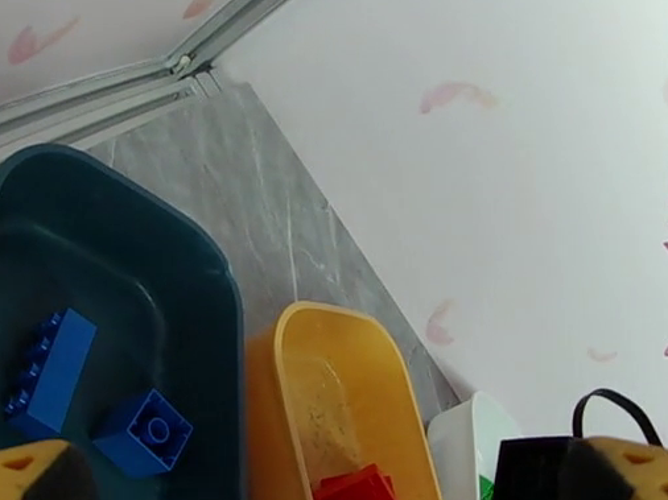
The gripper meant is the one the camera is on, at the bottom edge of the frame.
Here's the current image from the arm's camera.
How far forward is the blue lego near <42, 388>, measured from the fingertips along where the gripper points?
0.099 meters ahead.
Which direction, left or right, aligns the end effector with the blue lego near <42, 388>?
Should be left.
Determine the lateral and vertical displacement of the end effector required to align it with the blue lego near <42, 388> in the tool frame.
You'd move 0.135 meters to the left and 0.092 meters down.
